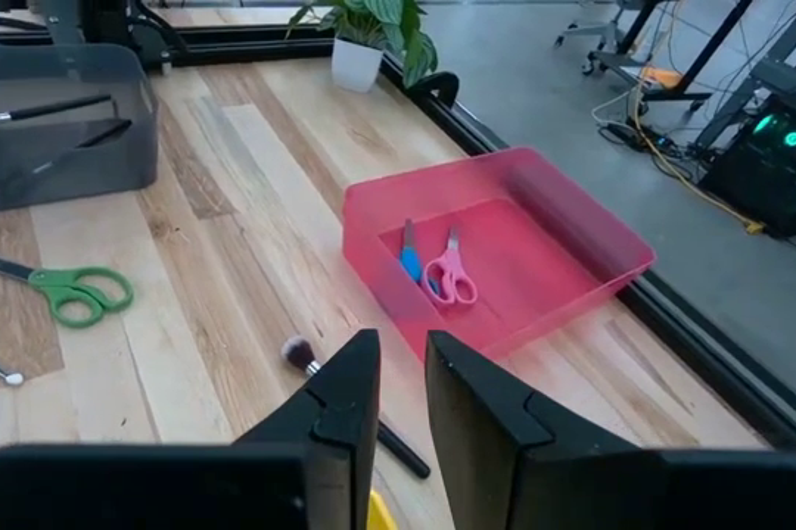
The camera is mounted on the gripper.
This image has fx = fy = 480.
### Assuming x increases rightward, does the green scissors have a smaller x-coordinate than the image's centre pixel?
yes

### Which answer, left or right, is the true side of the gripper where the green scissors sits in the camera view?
left

